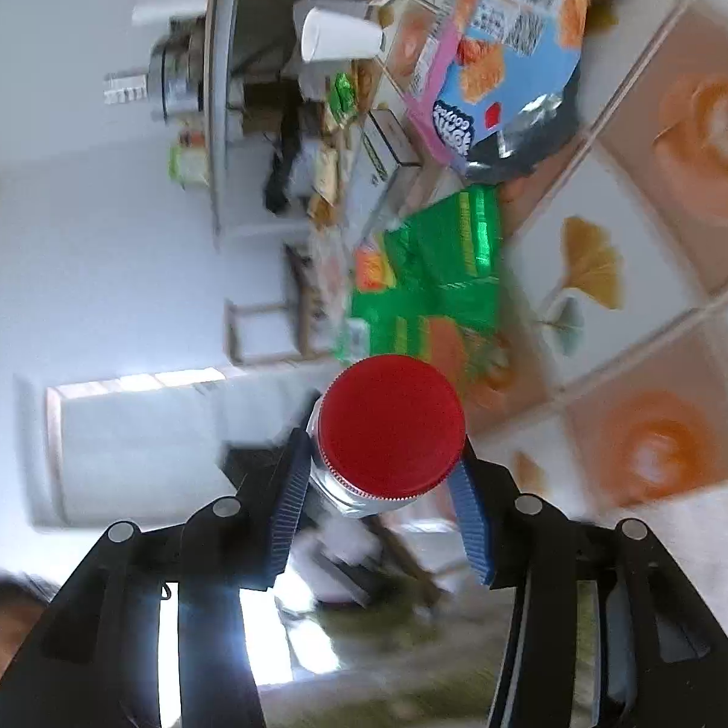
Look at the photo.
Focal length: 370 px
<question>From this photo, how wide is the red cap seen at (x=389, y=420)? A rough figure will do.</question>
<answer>4 centimetres</answer>
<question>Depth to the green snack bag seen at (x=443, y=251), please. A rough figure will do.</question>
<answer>25 centimetres</answer>
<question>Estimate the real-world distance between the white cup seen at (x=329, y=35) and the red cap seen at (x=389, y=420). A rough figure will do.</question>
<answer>42 centimetres</answer>
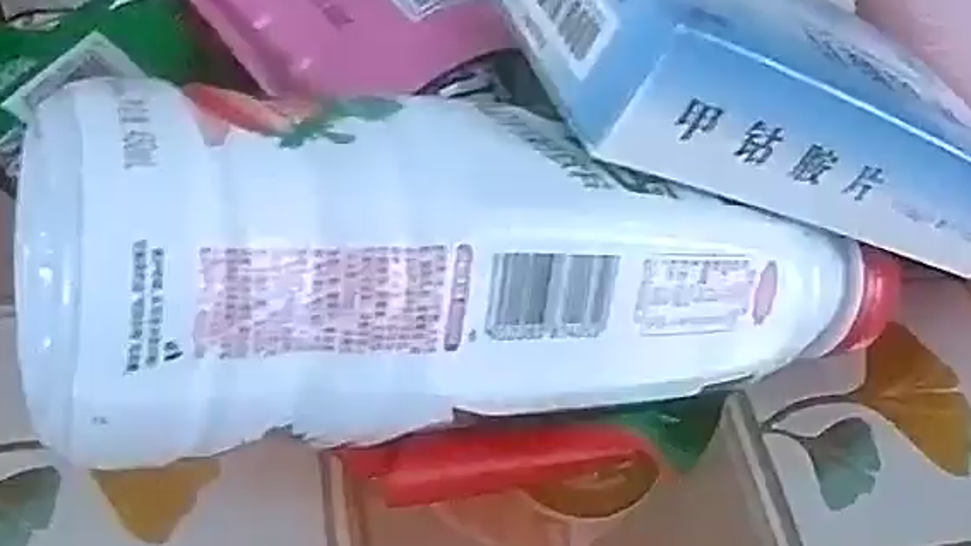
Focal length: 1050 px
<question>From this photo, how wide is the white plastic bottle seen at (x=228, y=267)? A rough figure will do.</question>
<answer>5 centimetres</answer>
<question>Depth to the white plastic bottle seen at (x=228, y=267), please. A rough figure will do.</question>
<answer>15 centimetres</answer>
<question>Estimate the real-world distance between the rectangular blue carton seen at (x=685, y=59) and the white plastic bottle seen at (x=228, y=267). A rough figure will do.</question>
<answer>9 centimetres</answer>
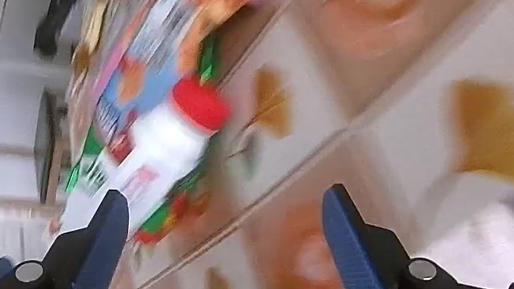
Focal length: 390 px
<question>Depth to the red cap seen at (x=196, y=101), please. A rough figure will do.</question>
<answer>23 centimetres</answer>
